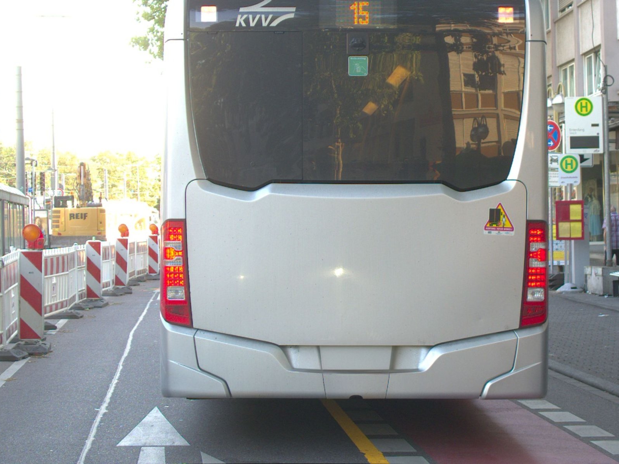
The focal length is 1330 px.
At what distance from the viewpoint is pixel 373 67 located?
821 cm

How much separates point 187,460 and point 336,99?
2.44 m

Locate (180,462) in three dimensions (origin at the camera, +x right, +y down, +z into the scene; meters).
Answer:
(-0.80, 1.42, 8.22)

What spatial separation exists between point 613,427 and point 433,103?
3197mm

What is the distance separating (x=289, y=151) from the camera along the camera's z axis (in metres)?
8.22

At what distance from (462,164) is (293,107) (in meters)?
1.11

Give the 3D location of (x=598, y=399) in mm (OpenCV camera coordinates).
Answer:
(2525, 1453, 11627)

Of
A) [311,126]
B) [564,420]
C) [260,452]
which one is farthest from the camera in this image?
[564,420]

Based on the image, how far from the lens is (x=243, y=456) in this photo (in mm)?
8513

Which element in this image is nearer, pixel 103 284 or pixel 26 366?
pixel 26 366

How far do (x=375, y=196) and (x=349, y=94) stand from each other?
64cm

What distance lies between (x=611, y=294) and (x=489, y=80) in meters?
16.5

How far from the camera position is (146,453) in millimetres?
8621

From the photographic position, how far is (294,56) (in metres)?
8.19

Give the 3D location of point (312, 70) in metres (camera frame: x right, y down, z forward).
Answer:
(0.02, -0.99, 8.21)

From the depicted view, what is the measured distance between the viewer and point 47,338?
1527 cm

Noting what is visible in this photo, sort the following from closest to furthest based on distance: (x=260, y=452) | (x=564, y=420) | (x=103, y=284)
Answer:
1. (x=260, y=452)
2. (x=564, y=420)
3. (x=103, y=284)

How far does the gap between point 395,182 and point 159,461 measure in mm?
2284

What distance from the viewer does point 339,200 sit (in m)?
8.21

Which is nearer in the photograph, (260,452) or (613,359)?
(260,452)

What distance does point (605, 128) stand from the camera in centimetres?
2441

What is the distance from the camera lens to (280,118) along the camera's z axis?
26.9ft

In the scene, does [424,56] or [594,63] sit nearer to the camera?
[424,56]
